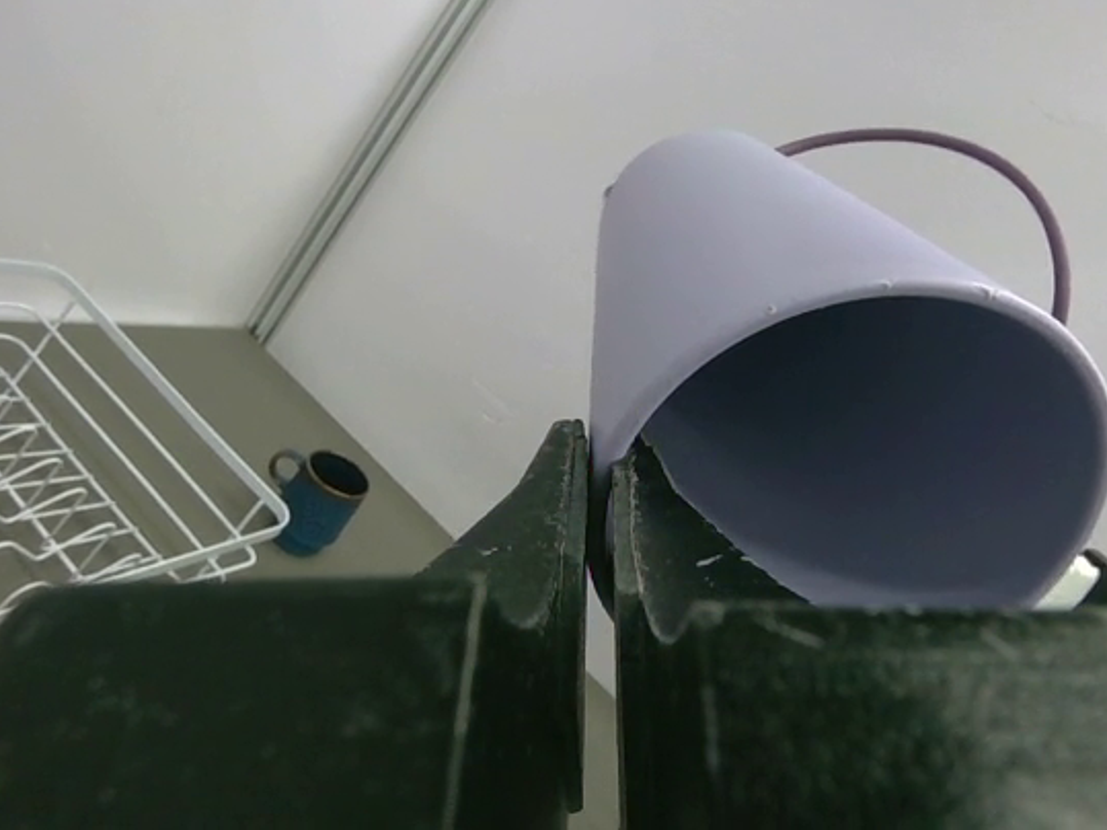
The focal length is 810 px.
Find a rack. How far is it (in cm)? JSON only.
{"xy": [7, 337], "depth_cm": 70.4}
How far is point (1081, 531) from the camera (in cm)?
12.9
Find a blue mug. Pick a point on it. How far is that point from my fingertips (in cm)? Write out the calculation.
Where the fingertips would meet: pixel (600, 441), depth ≈ 14.9 cm
Blue mug: pixel (327, 485), depth ≈ 70.2 cm
Forward = object depth − fingertip depth = 70.2 − 14.9 = 55.3 cm
Right of the fingertips ≈ -23.6 cm
Down from the fingertips ≈ 11.0 cm
Total distance = √(forward² + right² + down²) = √(55.3² + (-23.6)² + 11.0²) = 61.1 cm
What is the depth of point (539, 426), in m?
0.925
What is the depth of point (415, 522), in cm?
89.6
